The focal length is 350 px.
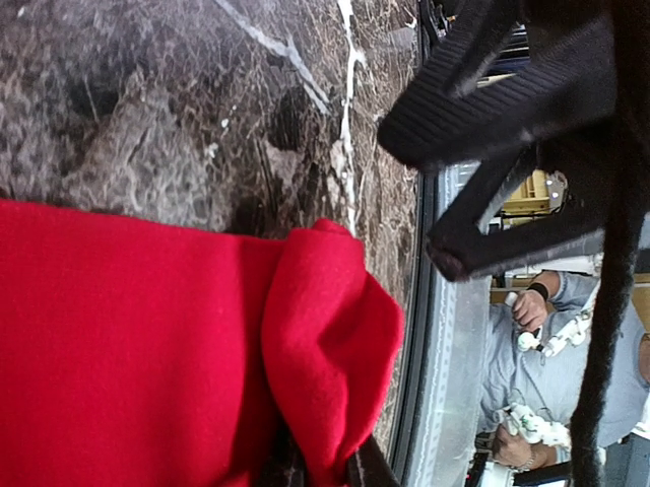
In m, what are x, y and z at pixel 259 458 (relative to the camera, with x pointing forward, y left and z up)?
(0.075, 0.014, -0.053)

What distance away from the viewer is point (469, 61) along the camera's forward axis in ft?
0.201

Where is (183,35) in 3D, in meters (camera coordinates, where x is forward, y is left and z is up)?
(0.067, 0.031, 0.049)

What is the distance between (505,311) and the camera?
2.894 ft

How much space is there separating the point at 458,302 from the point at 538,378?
2.254 feet

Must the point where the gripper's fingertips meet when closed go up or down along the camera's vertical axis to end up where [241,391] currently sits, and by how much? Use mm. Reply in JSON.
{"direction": "up", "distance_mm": 19}

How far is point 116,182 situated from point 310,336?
52mm

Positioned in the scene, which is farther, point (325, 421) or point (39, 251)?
point (325, 421)

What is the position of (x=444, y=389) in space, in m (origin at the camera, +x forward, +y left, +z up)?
(0.264, -0.108, -0.121)

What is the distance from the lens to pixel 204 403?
0.065 m

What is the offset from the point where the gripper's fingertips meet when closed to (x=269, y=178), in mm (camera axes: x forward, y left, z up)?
(3, 15, 70)

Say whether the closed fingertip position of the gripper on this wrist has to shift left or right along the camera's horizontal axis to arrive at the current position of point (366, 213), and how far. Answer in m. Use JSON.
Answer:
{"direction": "right", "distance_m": 0.019}

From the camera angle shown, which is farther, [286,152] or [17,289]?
[286,152]

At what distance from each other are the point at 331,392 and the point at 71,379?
0.174 feet

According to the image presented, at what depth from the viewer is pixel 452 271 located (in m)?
0.083

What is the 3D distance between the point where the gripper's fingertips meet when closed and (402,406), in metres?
0.114

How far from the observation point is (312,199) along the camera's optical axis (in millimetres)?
111

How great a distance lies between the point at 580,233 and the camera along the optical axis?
0.228ft

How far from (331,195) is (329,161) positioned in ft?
0.040

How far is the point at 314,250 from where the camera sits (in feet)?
0.263

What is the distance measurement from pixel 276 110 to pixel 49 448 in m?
0.098

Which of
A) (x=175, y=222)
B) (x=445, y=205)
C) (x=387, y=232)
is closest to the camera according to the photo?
(x=175, y=222)

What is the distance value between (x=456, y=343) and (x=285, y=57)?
0.296 meters

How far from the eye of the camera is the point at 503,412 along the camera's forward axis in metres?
0.760

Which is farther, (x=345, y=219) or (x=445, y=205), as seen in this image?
(x=445, y=205)

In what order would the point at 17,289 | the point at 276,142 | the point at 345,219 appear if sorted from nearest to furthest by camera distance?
the point at 17,289
the point at 276,142
the point at 345,219

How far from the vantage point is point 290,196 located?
0.334 ft
